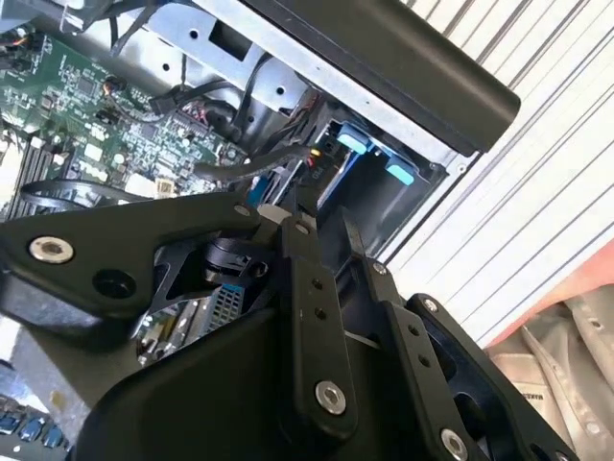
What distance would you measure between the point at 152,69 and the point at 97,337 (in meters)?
0.31

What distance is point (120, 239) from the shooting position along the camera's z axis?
7.7 cm

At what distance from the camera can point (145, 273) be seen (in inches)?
2.85

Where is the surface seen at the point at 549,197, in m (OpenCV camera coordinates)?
(0.252, -0.033, 0.389)

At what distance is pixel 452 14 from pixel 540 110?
0.399 feet

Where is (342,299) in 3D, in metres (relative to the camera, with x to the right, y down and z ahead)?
(0.012, 0.022, 0.123)

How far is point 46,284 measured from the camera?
0.06 meters

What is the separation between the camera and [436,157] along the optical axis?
7.61 inches

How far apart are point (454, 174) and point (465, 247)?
0.25m

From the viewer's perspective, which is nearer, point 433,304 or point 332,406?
point 332,406

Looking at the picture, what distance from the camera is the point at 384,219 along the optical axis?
25.3 centimetres

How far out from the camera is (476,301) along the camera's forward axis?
0.46 metres

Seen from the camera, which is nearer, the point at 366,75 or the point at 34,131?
the point at 366,75

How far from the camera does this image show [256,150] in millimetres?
353

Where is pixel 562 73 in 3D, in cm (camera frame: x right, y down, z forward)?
(22.5, -13.7, 32.9)

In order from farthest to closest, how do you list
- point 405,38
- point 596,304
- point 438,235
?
point 596,304 > point 438,235 > point 405,38

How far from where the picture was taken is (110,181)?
0.35m

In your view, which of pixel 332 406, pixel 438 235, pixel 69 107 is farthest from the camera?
pixel 438 235

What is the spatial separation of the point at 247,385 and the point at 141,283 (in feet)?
0.09

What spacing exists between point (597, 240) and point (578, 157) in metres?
0.11

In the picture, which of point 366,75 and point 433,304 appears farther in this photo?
point 366,75

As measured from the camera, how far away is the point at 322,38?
0.545 ft

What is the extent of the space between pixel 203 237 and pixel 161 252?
12 millimetres
